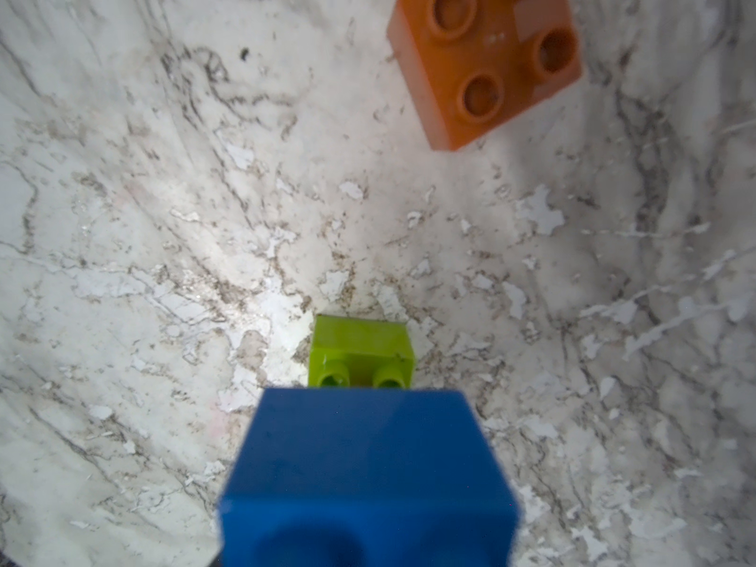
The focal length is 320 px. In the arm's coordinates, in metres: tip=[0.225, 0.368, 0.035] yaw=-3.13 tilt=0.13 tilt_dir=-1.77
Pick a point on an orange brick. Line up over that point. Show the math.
Orange brick: at (484, 64)
Going straight down, the gripper lands at: (346, 395)
Offset right in the picture ≈ 0.028 m
Offset up in the picture ≈ 0.098 m
Picture right, in the arm's axes = (cos(yaw), sin(yaw)) = (cos(-3.13), sin(-3.13)) = (-1.000, -0.012)
Picture up, in the arm's axes = (-sin(yaw), cos(yaw)) = (0.012, -1.000)
Move = offset right · picture right + offset up · picture up = 0.028 · (-1.000, -0.012) + 0.098 · (0.012, -1.000) = (-0.027, -0.098) m
New position = tip + move = (0.225, 0.368) + (-0.027, -0.098) = (0.198, 0.270) m
Length of the move = √((-0.027)² + (-0.098)²) = 0.102 m
Lined up to begin with (within 0.02 m)? 0.102 ≥ 0.02, so no
